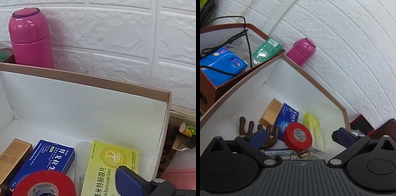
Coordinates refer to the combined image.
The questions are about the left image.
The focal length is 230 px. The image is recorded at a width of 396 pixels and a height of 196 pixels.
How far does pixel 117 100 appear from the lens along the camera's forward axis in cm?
28.4

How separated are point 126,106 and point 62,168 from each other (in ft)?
0.38

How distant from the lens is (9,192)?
254 millimetres

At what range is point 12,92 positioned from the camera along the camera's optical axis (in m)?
0.35

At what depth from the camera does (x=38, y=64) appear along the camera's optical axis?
350 millimetres

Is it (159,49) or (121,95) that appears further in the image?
(159,49)

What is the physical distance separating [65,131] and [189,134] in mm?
187

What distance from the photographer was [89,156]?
28.8cm

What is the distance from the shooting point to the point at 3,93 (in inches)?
13.99

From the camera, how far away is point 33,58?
13.46 inches

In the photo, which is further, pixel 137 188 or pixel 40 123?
pixel 40 123

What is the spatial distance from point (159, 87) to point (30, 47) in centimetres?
20.8

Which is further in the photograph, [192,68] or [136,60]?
[136,60]

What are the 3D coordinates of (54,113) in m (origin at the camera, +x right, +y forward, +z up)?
(-0.066, 0.340, -0.023)

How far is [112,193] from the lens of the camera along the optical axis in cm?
24.6

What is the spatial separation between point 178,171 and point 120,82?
0.12m

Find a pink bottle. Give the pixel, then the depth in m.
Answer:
(32,38), 0.324 m

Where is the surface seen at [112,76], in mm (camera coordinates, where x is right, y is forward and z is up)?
(24, 376, 36)
